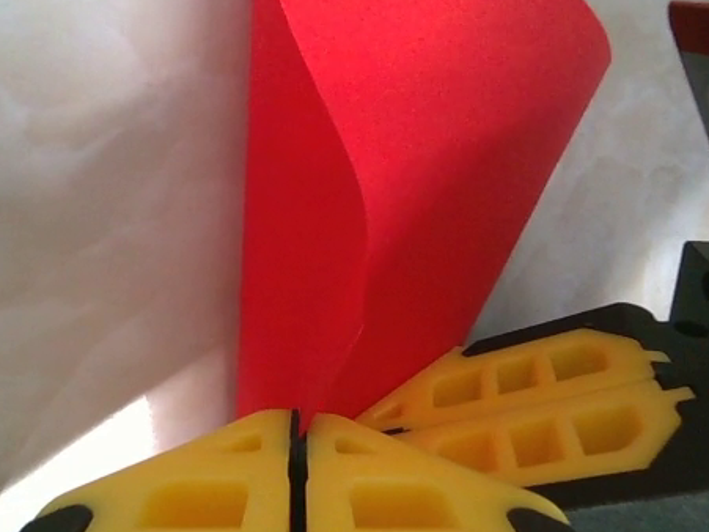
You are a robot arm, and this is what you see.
the red paper sheet @ 428,55 distance from lens (millimetres): 124
the red paper sheet @ 428,55 left/right of gripper: right
